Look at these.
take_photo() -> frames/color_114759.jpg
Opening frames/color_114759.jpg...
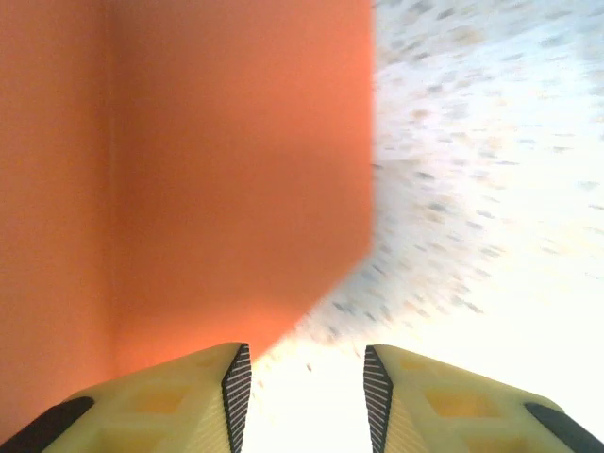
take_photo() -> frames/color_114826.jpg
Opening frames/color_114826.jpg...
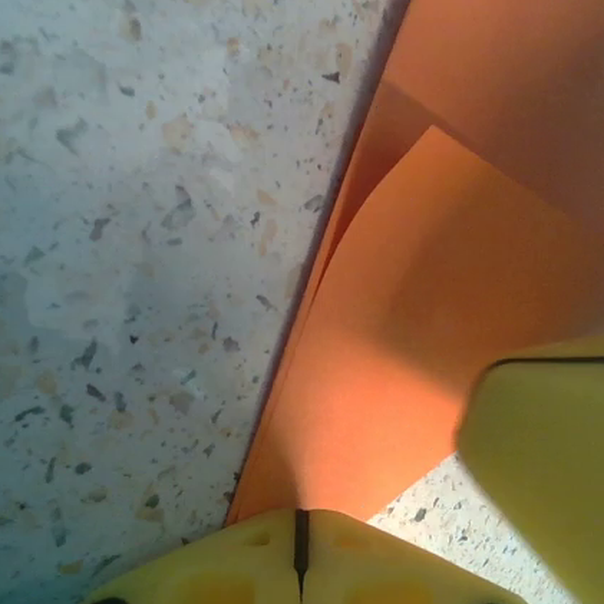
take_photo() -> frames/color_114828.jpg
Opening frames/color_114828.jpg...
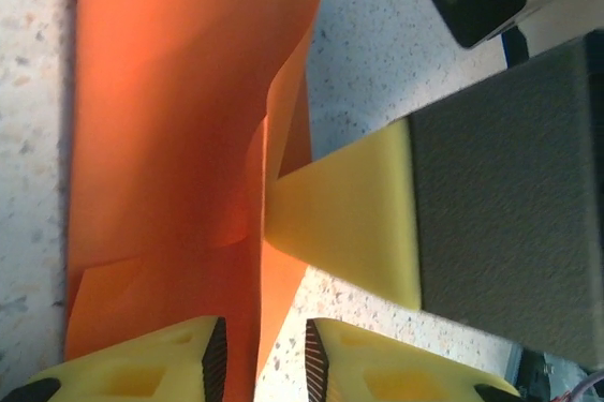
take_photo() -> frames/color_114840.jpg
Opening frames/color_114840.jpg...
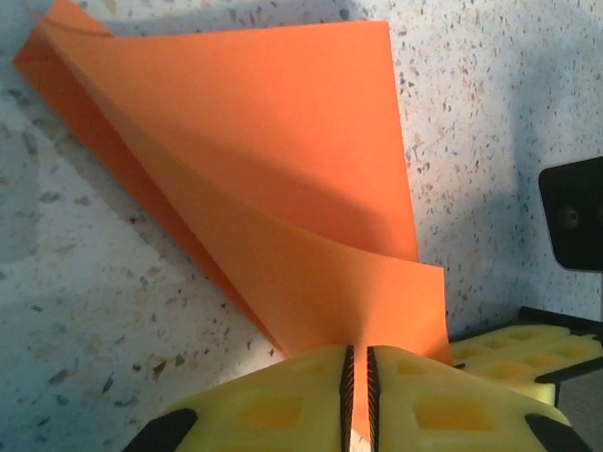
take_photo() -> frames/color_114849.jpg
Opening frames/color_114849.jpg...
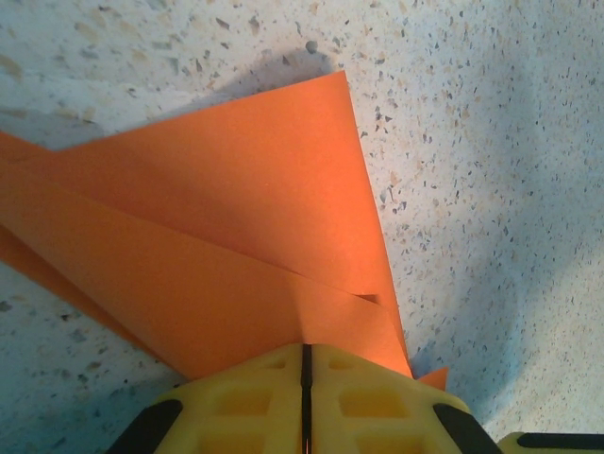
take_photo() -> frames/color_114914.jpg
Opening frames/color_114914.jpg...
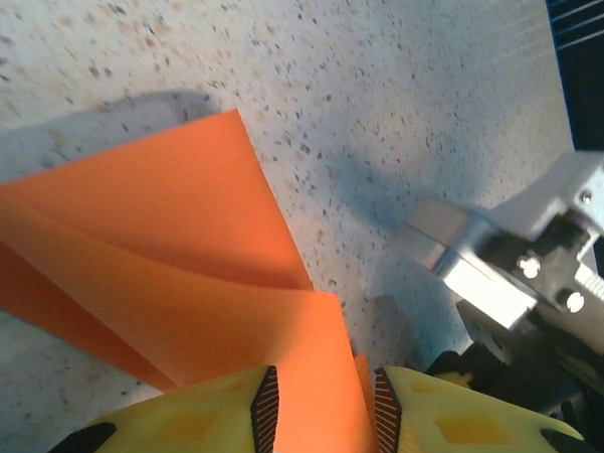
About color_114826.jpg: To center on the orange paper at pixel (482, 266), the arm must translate right.
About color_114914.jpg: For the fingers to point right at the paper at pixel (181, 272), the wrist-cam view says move up.
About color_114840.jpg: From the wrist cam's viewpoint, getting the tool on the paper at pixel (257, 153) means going up.
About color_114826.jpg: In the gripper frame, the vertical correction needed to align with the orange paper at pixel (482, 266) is 4 centimeters up.
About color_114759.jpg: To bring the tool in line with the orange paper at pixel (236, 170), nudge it left.
